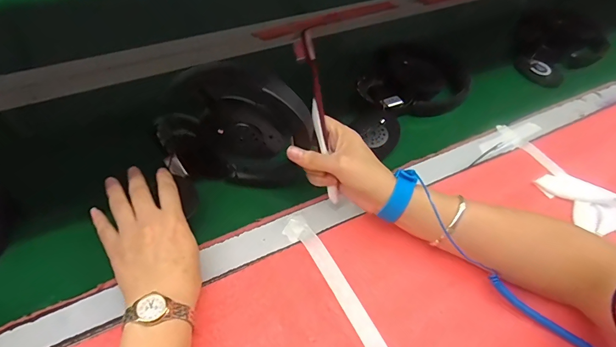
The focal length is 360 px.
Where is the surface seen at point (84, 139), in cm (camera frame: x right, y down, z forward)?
(-49.5, -7.5, 80.3)

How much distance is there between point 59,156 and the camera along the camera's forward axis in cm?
77.0

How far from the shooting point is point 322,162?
0.372 metres

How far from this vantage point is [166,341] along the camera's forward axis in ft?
0.917

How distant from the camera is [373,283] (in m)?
0.380

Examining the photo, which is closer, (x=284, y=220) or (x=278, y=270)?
(x=278, y=270)

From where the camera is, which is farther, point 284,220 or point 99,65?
point 99,65

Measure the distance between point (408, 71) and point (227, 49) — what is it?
301 millimetres

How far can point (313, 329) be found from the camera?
1.134 ft

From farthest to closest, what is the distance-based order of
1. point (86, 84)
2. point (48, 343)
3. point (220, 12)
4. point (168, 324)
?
1. point (220, 12)
2. point (86, 84)
3. point (48, 343)
4. point (168, 324)

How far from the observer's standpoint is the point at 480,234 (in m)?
0.375

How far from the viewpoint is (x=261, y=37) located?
63.2 cm

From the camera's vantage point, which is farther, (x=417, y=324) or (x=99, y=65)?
(x=99, y=65)

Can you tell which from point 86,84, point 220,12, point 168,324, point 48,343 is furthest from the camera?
point 220,12

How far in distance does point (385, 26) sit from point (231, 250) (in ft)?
1.535

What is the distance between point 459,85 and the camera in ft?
1.921

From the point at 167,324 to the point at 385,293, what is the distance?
0.691ft

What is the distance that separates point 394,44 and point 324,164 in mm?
331

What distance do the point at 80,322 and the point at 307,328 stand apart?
215 mm

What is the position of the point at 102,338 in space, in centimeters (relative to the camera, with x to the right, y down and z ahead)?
(-18.7, 15.0, 32.9)

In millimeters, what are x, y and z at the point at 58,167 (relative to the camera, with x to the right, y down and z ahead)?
(-532, -12, 770)

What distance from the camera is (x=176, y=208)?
13.67 inches

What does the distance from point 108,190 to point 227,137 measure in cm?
13.2
